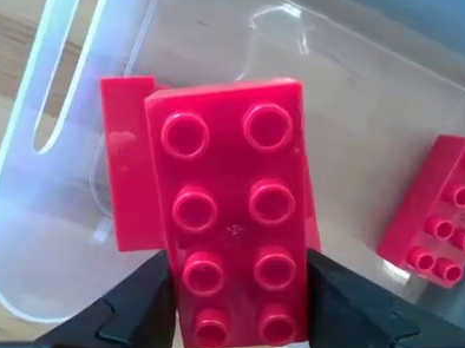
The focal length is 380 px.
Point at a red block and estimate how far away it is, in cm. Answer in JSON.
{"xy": [230, 188], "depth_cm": 8.2}
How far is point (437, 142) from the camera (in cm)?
18.7
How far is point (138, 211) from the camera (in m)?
0.14
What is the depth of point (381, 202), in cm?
19.4
